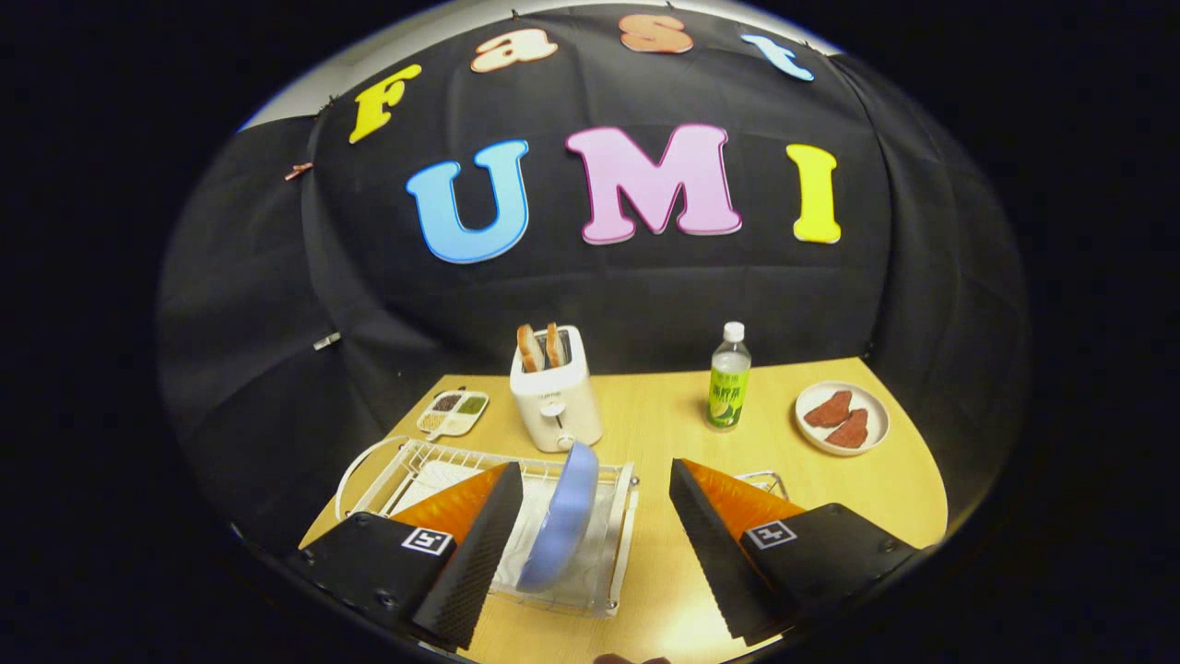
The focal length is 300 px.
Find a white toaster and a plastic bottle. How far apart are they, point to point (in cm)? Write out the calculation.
White toaster: at (550, 390), depth ≈ 41.3 cm
Plastic bottle: at (731, 356), depth ≈ 39.9 cm
Offset across the image ≈ 26.1 cm
Depth offset = 41.3 - 39.9 = 1.4 cm
Distance = sqrt(offset across the image^2 + depth offset^2) = sqrt(26.1^2 + 1.4^2) = 26.1 cm
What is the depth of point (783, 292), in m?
0.610
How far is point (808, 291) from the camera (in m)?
0.603
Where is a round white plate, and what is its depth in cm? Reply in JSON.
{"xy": [821, 390], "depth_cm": 46.3}
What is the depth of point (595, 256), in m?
0.604
